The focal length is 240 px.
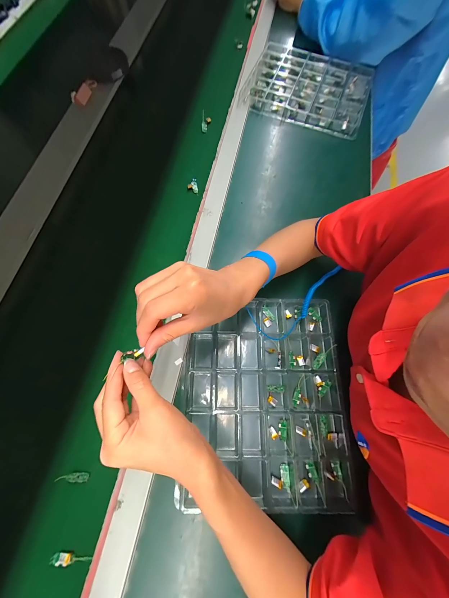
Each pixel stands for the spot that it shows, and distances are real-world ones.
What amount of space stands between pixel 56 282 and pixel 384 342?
3.109ft

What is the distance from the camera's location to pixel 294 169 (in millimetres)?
527

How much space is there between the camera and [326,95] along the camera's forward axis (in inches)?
22.62

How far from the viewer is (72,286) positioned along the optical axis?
847 millimetres

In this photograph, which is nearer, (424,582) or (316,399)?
(424,582)

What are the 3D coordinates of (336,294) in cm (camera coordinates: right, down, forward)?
(21.9, -0.9, 46.4)

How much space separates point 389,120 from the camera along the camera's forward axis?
75.4cm

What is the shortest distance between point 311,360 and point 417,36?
2.814ft

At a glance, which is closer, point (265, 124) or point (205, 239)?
point (205, 239)

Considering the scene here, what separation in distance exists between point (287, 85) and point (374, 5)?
211mm

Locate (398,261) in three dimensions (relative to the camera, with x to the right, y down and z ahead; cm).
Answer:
(18.8, -4.0, 25.5)

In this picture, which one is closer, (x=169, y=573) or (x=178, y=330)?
(x=178, y=330)

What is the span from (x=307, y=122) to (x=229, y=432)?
684 mm

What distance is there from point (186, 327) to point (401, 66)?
0.942 m

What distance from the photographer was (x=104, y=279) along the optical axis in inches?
34.46

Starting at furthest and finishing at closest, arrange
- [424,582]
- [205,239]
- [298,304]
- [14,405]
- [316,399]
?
[14,405], [205,239], [298,304], [316,399], [424,582]

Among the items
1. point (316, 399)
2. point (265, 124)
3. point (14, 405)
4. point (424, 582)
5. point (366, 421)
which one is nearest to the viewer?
point (424, 582)

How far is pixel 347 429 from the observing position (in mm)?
342

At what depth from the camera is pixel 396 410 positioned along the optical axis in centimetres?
21.1

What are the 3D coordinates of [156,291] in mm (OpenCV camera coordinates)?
(-63, -7, 219)

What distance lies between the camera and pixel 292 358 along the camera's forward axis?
38.6 centimetres

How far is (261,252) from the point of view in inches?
12.26

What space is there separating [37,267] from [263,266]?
0.816 meters
